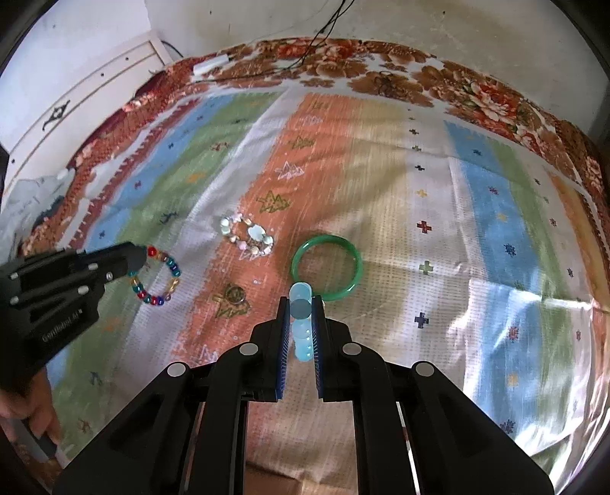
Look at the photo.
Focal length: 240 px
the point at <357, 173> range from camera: 30.6 centimetres
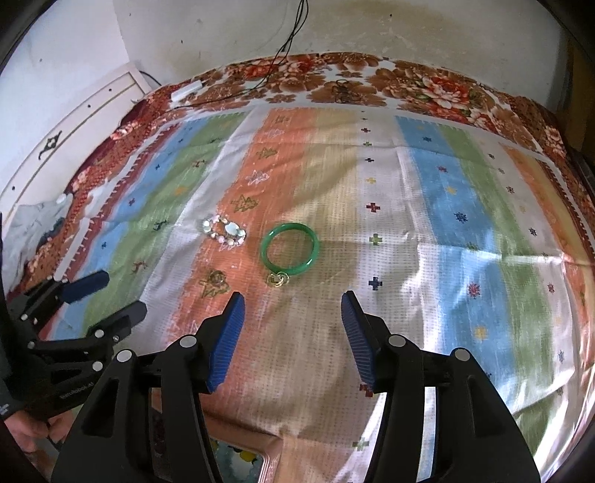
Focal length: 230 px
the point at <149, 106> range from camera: 68.8 centimetres
